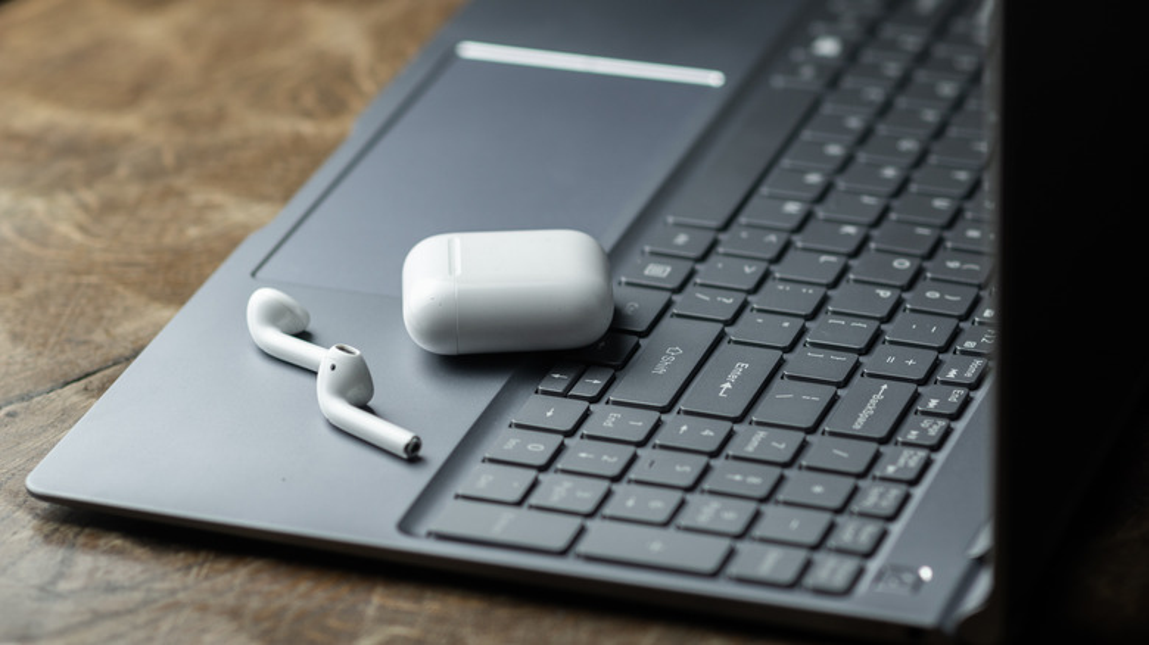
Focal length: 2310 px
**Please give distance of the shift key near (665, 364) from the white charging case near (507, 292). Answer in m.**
around 0.045 meters

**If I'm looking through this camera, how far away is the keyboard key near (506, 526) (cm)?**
around 54.2 centimeters

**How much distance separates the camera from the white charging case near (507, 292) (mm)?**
around 592 millimeters

